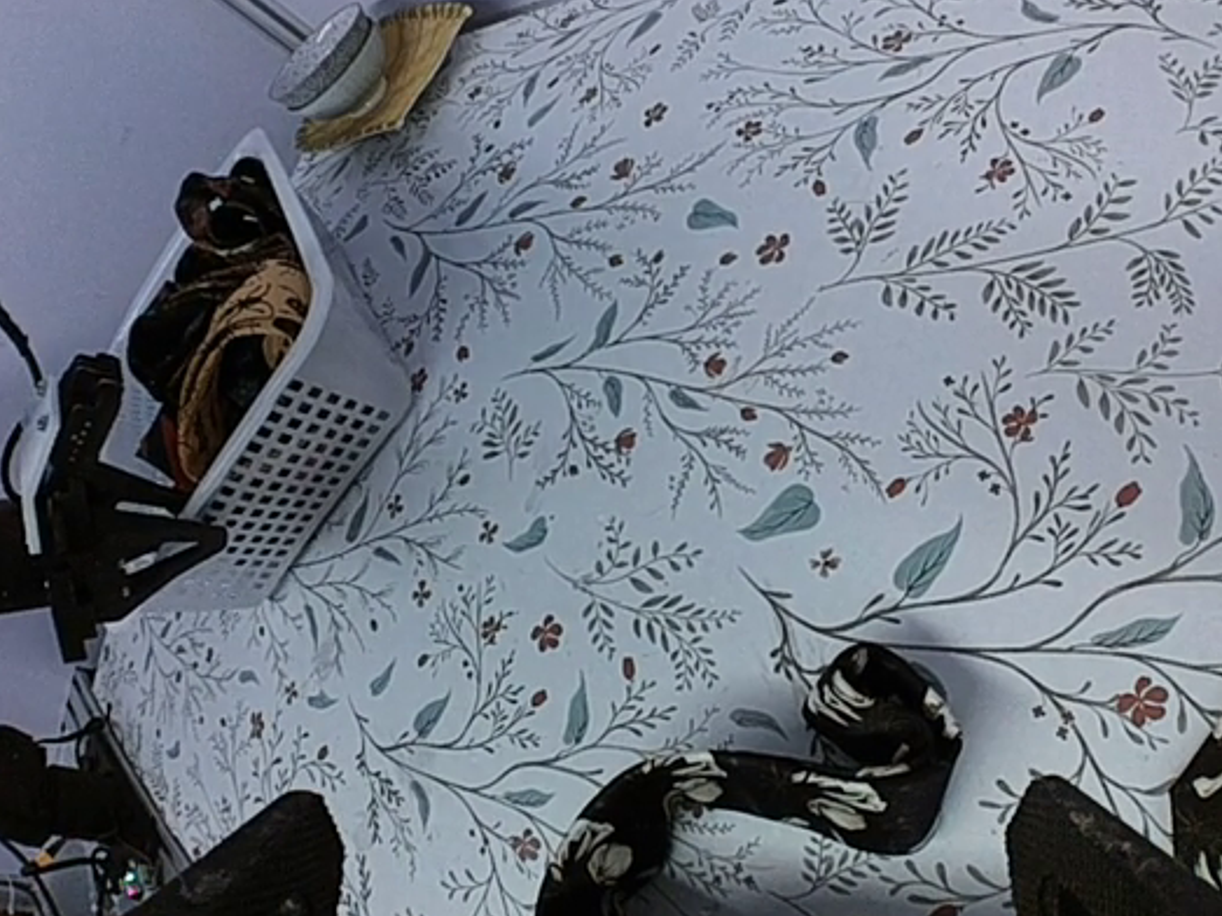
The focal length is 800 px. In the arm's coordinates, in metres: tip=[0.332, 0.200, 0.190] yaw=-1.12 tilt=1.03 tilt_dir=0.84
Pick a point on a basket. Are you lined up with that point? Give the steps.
Basket: pixel (337, 396)
Where the gripper would land if lowered straight down: (970, 795)
Error right in the image ≈ -0.281 m
Error up in the image ≈ 0.209 m
Image right, in the arm's axes = (cos(yaw), sin(yaw)) = (cos(-1.12), sin(-1.12)) = (0.436, -0.900)
Image up, in the arm's axes = (-sin(yaw), cos(yaw)) = (0.900, 0.436)
Move = error right × image right + error up × image up = -0.281 × (0.436, -0.900) + 0.209 × (0.900, 0.436) = (0.066, 0.344) m
New position = tip + move = (0.332, 0.200) + (0.066, 0.344) = (0.398, 0.544) m
Length of the move = √(0.066² + 0.344²) = 0.350 m
Lined up (within 0.02 m)? 0.350 ≥ 0.02, so no
